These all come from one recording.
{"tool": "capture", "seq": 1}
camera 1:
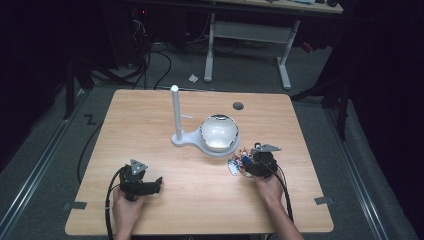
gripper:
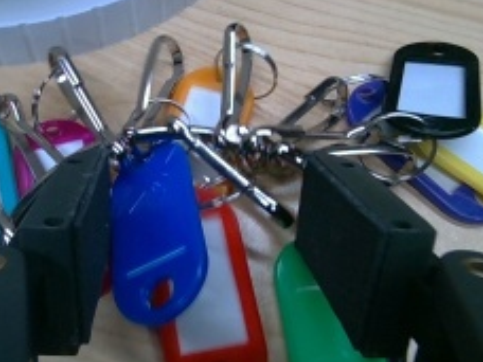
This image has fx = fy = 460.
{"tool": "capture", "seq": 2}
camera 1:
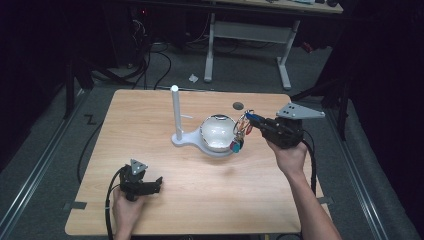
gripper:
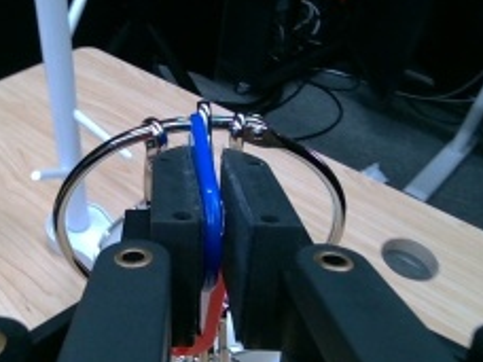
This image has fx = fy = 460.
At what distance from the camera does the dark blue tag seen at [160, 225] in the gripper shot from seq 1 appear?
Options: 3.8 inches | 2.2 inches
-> 3.8 inches
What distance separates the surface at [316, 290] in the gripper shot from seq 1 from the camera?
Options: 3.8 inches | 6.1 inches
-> 3.8 inches
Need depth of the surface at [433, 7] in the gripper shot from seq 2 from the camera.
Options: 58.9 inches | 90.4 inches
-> 58.9 inches
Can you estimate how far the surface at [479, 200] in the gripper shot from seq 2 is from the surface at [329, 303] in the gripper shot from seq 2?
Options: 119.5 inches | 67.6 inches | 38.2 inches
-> 67.6 inches
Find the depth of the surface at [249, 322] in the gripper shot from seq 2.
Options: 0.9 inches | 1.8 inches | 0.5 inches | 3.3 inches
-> 3.3 inches
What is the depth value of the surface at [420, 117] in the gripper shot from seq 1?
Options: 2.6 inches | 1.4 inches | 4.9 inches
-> 4.9 inches
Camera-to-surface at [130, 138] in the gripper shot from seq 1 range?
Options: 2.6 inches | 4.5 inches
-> 4.5 inches
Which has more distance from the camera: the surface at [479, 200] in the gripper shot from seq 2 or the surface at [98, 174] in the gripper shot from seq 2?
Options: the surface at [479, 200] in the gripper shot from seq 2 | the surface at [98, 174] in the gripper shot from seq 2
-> the surface at [479, 200] in the gripper shot from seq 2
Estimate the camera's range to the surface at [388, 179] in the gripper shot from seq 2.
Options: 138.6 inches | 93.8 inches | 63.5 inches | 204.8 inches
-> 63.5 inches
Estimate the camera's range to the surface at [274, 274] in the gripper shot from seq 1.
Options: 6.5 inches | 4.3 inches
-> 4.3 inches
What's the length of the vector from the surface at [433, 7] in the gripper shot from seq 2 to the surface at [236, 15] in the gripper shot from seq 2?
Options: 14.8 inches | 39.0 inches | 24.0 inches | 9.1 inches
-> 24.0 inches
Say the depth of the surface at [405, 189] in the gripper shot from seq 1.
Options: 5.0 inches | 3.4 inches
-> 5.0 inches
